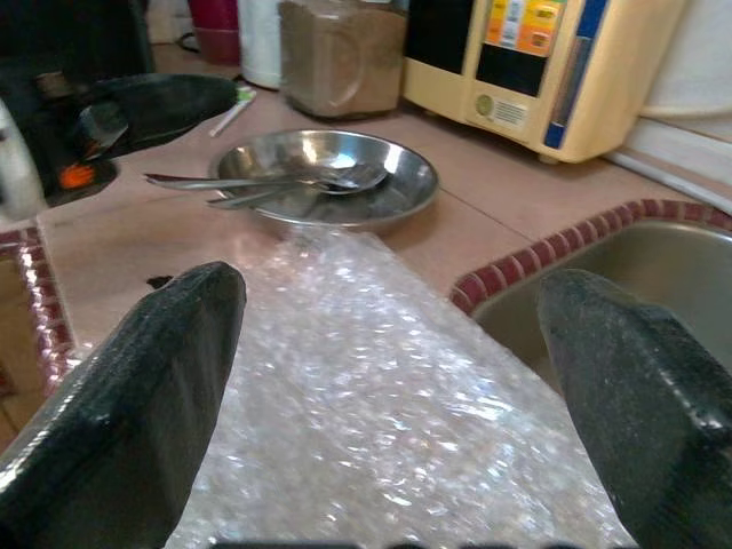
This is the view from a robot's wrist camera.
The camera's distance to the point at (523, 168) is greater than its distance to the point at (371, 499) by 0.287 metres.
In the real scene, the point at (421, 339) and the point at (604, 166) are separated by 0.359 metres, point to point.
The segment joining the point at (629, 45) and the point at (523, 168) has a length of 0.123 metres.
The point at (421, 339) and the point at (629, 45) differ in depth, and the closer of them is the point at (421, 339).
